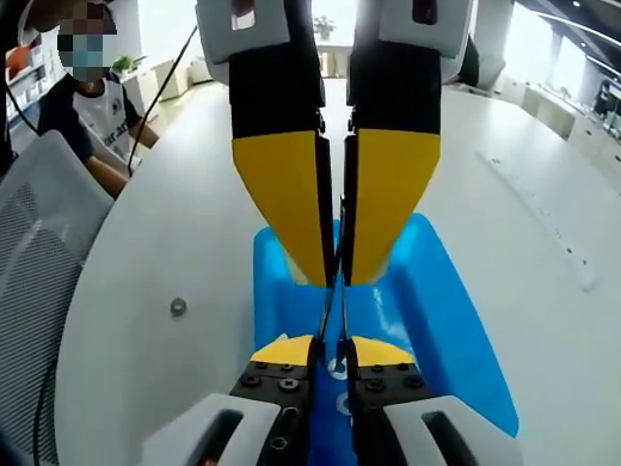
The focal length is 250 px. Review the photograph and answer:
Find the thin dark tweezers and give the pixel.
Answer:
(327, 307)

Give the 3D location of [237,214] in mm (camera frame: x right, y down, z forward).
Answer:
(-76, -19, 252)

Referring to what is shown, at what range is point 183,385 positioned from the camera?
5.39 inches

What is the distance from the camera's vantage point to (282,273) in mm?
181

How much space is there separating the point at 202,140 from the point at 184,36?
14.205ft

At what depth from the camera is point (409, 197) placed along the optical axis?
0.195ft

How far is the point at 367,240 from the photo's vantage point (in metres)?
0.067

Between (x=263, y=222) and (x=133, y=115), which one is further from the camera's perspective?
(x=133, y=115)

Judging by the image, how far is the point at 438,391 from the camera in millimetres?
126

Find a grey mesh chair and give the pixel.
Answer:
(10, 292)

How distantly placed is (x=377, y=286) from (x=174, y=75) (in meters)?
4.313

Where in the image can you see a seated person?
(94, 105)

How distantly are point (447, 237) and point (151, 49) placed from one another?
4859 millimetres

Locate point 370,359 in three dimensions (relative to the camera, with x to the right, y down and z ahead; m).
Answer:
(0.021, 0.047, 0.083)

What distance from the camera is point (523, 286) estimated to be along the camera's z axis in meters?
0.173

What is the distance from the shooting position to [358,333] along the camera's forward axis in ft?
0.533

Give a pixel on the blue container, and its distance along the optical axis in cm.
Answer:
(457,344), 12.4 cm

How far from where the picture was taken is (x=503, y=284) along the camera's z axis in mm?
178

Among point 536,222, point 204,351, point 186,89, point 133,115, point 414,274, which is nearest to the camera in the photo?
point 204,351

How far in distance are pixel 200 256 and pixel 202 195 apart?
9.4 centimetres

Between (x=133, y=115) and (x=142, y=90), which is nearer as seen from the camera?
(x=133, y=115)
